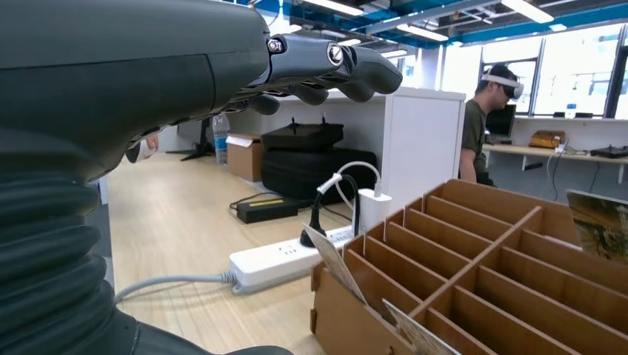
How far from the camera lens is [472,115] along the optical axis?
1.968m
